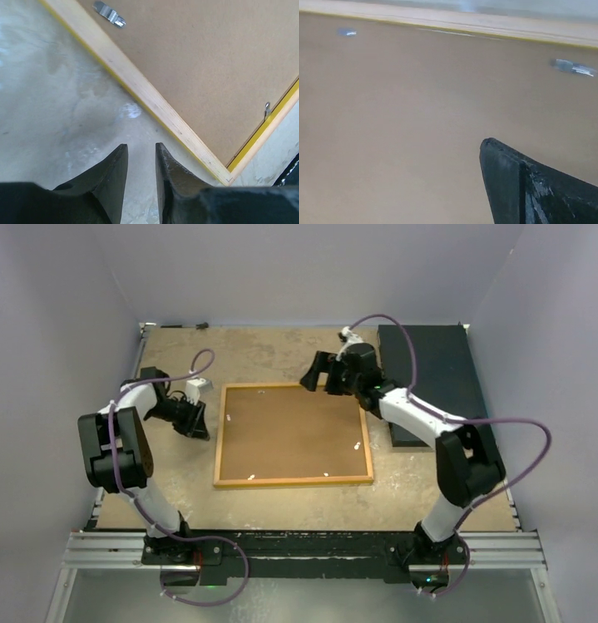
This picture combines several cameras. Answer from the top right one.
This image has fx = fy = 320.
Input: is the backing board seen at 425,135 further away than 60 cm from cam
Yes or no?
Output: no
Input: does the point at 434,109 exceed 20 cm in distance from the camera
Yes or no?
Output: yes
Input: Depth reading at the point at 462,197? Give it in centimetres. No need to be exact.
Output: 28 cm
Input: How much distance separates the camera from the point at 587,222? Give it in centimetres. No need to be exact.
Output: 8 cm
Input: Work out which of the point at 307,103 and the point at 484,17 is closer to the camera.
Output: the point at 484,17
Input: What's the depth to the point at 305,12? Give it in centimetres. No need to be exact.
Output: 36 cm
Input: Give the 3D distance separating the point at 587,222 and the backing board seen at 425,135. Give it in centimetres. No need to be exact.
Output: 22 cm
